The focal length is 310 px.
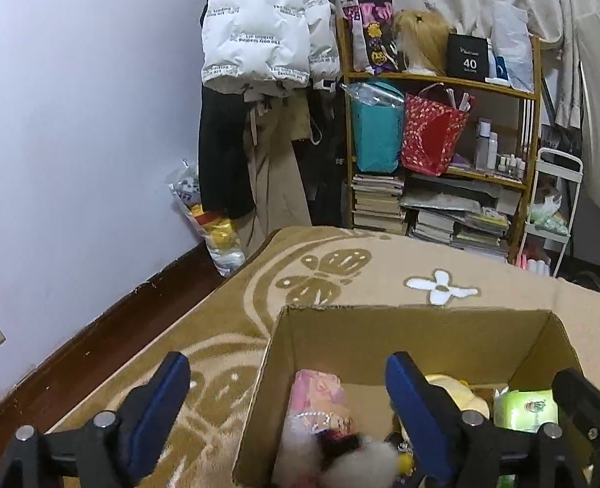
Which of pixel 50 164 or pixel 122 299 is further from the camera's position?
pixel 122 299

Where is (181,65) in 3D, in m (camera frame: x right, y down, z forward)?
(-0.461, -0.731, 1.022)

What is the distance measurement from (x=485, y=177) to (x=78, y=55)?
1.439 m

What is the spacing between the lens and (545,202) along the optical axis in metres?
0.864

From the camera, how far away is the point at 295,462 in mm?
187

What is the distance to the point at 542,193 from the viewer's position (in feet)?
2.950

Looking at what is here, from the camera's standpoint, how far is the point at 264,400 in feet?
0.592

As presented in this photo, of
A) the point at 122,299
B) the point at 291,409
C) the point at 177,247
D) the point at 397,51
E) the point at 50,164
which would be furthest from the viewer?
the point at 177,247

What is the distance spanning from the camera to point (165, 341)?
37.4 cm

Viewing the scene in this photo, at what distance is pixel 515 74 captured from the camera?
720mm

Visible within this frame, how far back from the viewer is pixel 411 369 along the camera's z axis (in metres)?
0.095

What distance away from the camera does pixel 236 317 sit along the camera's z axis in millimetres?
408

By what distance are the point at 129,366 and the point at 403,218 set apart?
103.1cm

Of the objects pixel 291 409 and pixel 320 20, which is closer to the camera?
pixel 291 409

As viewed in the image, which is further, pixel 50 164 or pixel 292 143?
pixel 292 143

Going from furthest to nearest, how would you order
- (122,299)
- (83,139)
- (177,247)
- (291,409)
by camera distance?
(177,247)
(122,299)
(83,139)
(291,409)

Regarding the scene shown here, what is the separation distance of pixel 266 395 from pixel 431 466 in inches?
5.63

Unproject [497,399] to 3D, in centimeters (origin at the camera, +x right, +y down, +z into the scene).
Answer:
(14.9, 11.0, 17.2)

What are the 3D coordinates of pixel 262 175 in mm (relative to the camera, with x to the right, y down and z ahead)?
(-134, -253, 1109)

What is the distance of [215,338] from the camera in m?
0.370

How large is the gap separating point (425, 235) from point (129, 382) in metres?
1.098

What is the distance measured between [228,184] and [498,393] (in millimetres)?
995

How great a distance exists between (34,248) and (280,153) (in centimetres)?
90.9
